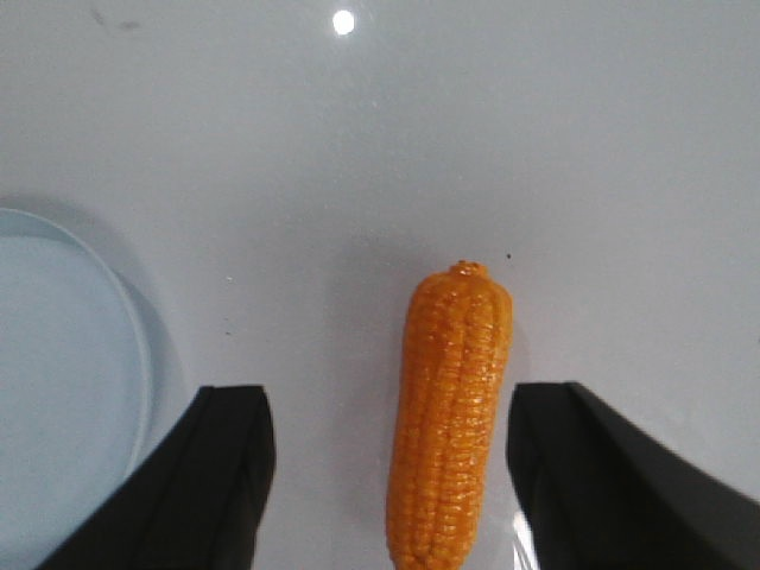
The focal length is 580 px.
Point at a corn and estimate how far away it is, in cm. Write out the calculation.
Position in the image: (457, 335)
Opposite edges: (398, 412), (493, 422)
Span in pixels = √((493 − 398)² + (422 − 412)²) = 96 px
Real span ≈ 3.7 cm
Depth = focal length × real span ÷ span in pixels = 580 × 3.7 ÷ 96 = 22.4 cm
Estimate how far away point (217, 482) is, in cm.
8.5
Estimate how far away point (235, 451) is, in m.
0.092
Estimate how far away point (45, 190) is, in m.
0.313
